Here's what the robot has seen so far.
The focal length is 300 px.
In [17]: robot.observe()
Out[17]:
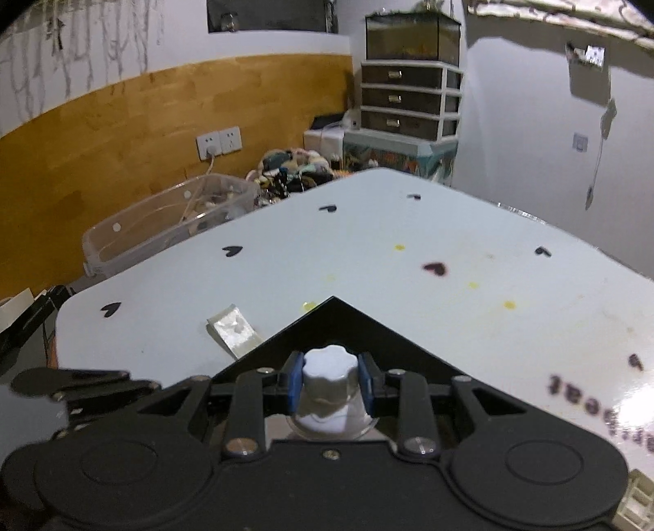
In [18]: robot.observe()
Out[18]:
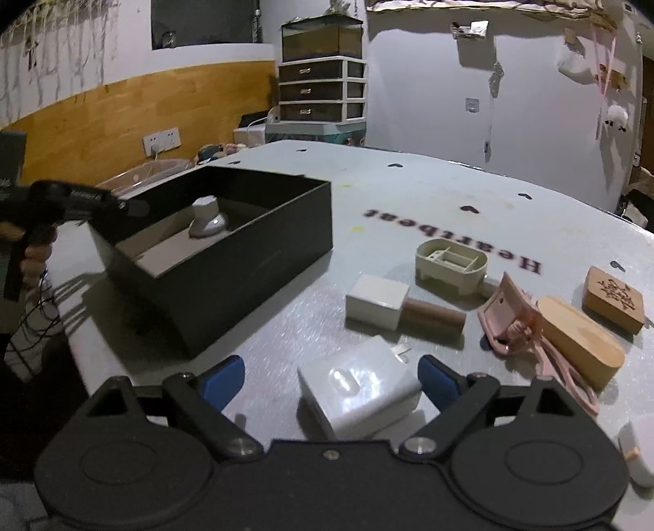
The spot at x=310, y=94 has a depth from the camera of 109.0 cm.
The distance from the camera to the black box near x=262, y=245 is 21.9 cm.
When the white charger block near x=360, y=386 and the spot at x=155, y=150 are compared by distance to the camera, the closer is the white charger block near x=360, y=386.
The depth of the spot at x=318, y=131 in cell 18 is 108.8 cm.
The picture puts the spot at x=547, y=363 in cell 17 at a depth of 23.7 cm.
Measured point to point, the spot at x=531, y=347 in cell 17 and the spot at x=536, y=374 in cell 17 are 3.5 cm apart.
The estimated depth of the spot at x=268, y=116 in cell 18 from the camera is 134.7 cm.
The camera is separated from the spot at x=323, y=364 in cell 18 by 15.6 cm.
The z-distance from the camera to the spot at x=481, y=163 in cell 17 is 102.1 cm.
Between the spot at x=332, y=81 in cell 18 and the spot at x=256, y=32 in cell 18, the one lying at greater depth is the spot at x=256, y=32 in cell 18.
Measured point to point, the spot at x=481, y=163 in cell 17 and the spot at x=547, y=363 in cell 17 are 102.2 cm apart.
